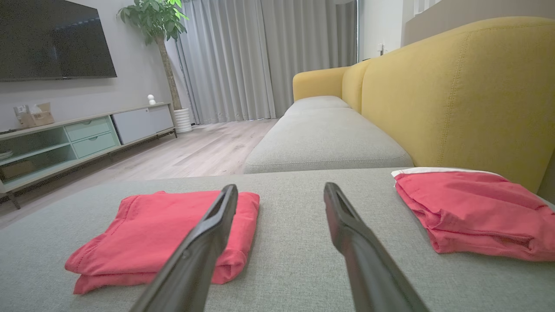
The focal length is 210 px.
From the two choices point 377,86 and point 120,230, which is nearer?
point 120,230

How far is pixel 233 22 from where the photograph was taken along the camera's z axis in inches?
130.08

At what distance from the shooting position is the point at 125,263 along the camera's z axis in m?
0.24

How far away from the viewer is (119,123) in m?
2.15

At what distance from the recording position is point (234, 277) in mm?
232

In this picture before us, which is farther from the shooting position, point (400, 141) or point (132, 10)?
point (132, 10)

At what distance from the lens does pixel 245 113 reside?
3807 millimetres

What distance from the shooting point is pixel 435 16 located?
106.6cm

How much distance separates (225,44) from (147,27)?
1.12 metres

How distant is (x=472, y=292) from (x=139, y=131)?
9.510 ft

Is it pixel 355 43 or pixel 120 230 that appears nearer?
pixel 120 230

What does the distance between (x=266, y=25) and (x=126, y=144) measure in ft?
8.64

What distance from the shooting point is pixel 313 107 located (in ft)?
5.58

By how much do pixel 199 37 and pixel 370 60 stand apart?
10.336 feet

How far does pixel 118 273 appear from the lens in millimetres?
232

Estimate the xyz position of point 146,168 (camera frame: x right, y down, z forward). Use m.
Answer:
(-1.181, -0.045, 1.909)

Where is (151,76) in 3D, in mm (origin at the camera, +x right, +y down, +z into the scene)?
(-1822, -1402, 3045)
